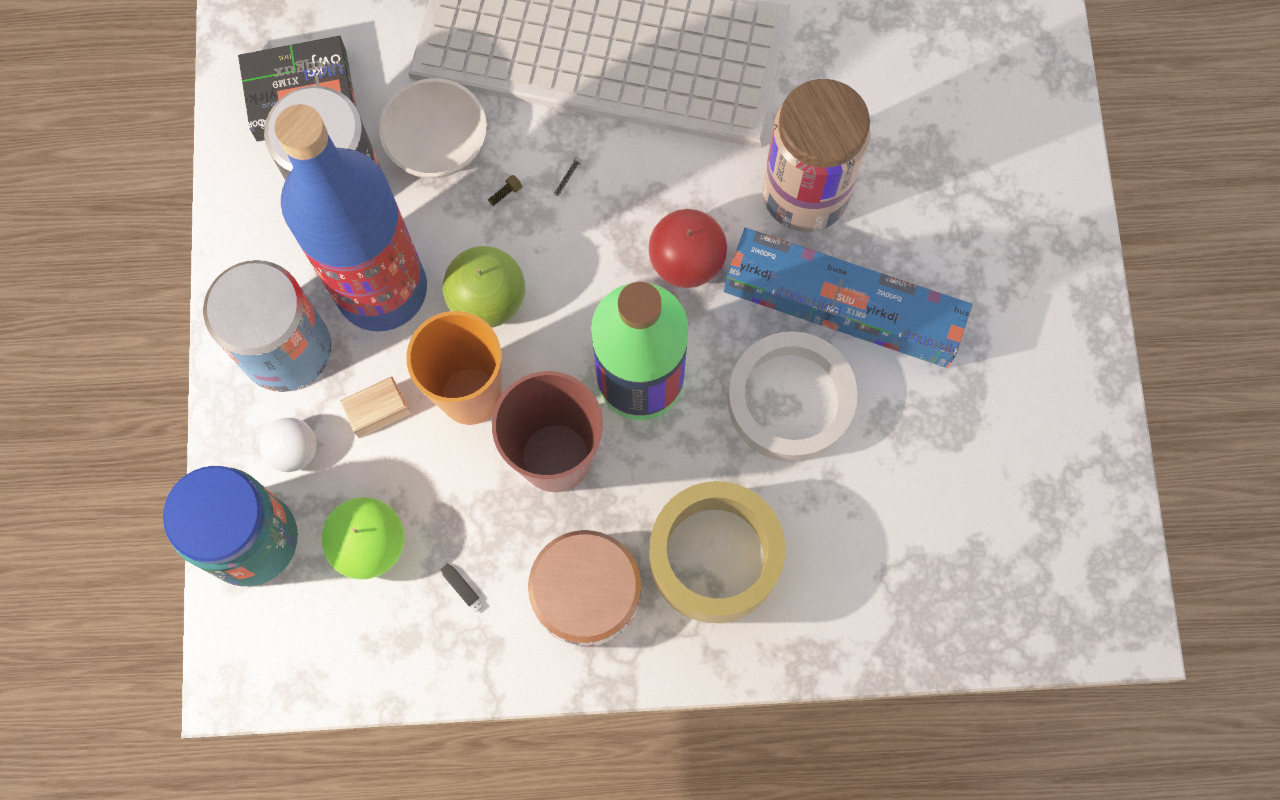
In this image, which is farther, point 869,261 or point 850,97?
point 869,261

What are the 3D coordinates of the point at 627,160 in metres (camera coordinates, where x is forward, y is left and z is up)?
(1.256, 0.010, 0.199)

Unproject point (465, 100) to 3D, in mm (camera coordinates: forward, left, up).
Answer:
(1248, 144, 248)

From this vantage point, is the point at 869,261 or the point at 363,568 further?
the point at 869,261

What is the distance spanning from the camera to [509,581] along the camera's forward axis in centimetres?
116.5

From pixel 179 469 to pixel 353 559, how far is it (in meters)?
0.878

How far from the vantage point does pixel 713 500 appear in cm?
114.4

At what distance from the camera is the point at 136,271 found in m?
1.982

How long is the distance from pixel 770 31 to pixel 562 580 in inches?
19.49

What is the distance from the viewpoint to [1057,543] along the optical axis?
1.172 m

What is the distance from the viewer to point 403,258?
112.3 centimetres

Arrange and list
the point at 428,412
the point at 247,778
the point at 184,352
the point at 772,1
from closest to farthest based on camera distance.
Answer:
the point at 428,412, the point at 772,1, the point at 247,778, the point at 184,352

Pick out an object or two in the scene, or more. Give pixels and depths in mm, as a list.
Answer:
- jar [230,526]: 1063 mm
- plug [461,587]: 1157 mm

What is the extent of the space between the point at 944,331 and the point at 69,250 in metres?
1.288

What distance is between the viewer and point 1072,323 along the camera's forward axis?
1218mm

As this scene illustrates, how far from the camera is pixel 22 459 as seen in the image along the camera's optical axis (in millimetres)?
1916

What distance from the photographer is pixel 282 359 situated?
1.128 meters

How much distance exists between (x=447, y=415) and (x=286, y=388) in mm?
129
